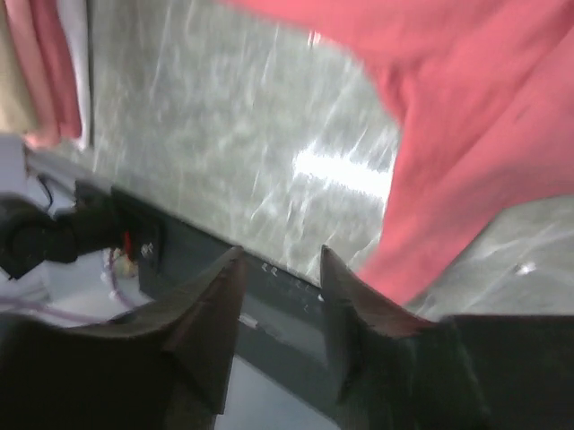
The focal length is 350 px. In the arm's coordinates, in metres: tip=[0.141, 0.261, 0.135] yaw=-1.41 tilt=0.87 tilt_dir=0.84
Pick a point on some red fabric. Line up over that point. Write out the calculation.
Red fabric: pixel (52, 42)
Spot straight below the gripper: (395, 204)
Gap right in the image ≈ -0.393 m
Gap up in the image ≈ 0.148 m
Image right, in the arm's axes = (cos(yaw), sin(yaw)) = (cos(-1.41), sin(-1.41)) = (0.160, -0.987)
Image up, in the arm's axes = (-sin(yaw), cos(yaw)) = (0.987, 0.160)
Move = gap right · image right + gap up · image up = -0.393 · (0.160, -0.987) + 0.148 · (0.987, 0.160) = (0.083, 0.412) m
New position = tip + move = (0.141, 0.261) + (0.083, 0.412) = (0.224, 0.673) m
Distance to move = √(0.083² + 0.412²) = 0.420 m
Lined up before moving (within 0.02 m)? 0.420 ≥ 0.02, so no
